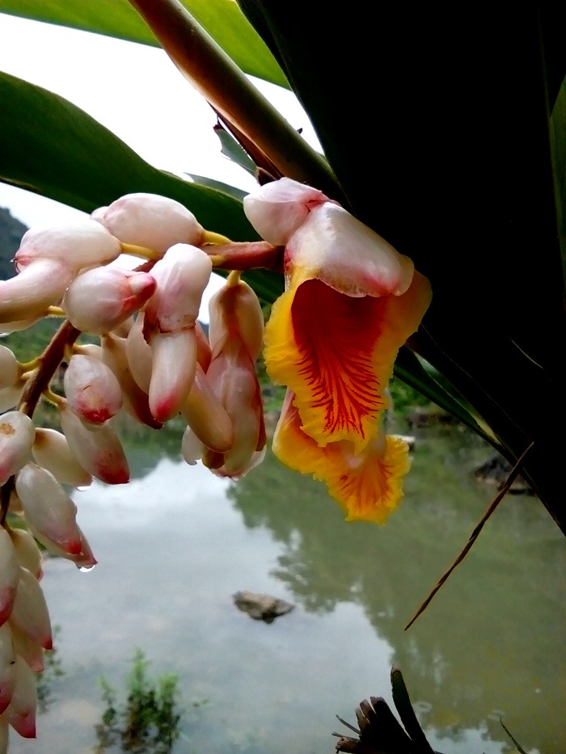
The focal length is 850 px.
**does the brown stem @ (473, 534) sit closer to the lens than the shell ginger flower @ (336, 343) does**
no

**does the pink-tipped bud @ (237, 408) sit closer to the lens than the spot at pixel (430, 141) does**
no

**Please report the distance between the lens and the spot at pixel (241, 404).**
The camera is separated from the spot at pixel (241, 404) by 20.7 cm.

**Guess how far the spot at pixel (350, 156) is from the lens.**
Measured from the camera, the spot at pixel (350, 156) is 18.0 cm away.

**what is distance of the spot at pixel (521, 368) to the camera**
In this image, the depth of the spot at pixel (521, 368) is roughly 20.5 cm.

